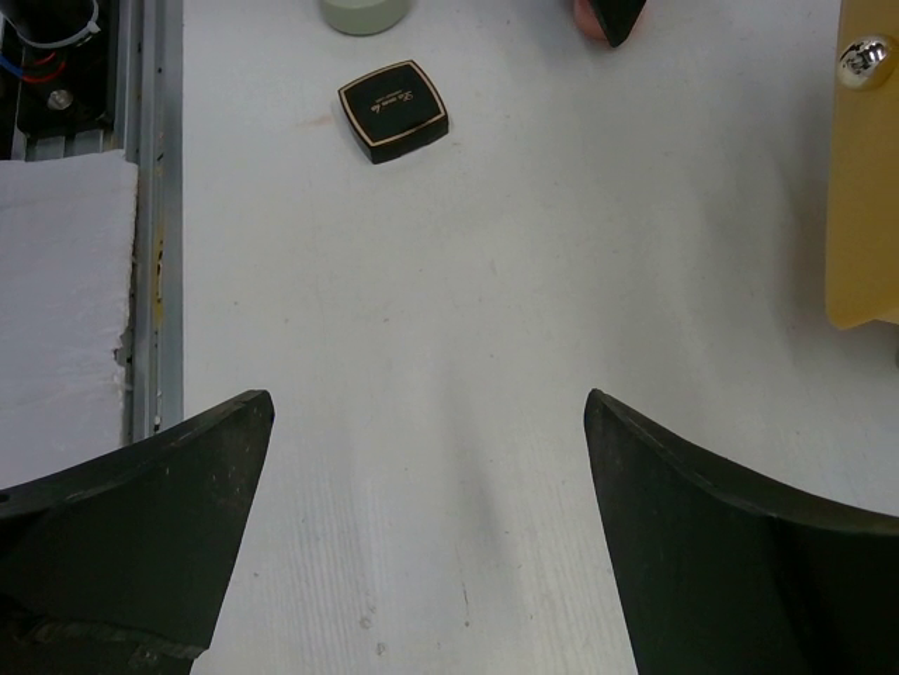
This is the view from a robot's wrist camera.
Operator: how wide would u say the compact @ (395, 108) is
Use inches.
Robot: 2.6 in.
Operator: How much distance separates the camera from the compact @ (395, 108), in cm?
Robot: 39.0 cm.
